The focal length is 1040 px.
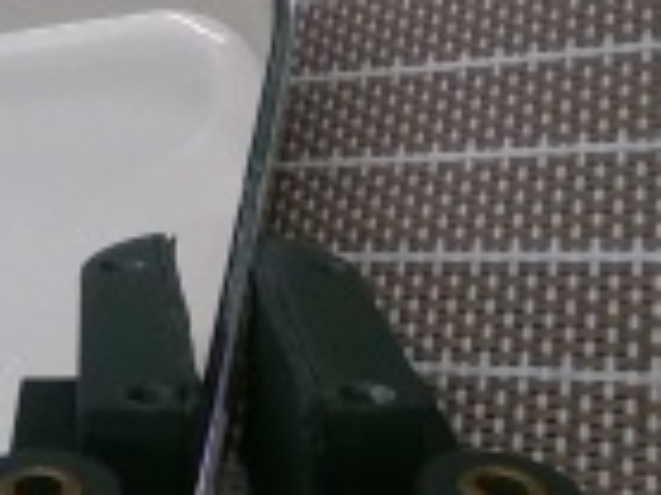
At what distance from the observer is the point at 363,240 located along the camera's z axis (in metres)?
0.12

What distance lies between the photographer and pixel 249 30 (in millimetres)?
126

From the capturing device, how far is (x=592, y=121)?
0.12 metres

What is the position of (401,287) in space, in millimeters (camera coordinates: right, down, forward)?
(7, 4, 116)

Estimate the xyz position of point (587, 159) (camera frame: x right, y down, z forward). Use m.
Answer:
(0.026, -0.009, 0.116)

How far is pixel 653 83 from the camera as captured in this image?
0.12 m

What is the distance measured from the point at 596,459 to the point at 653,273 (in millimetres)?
19

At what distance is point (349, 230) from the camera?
0.396ft

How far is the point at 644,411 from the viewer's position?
10.2 centimetres

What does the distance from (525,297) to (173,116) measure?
0.05 metres

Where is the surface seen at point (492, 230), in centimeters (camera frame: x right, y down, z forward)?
(1.6, -0.2, 11.6)

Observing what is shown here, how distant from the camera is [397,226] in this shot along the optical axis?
11.9 cm

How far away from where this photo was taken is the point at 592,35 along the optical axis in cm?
12.3

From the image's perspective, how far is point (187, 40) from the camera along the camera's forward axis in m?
0.14

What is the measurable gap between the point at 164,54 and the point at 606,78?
0.05 meters
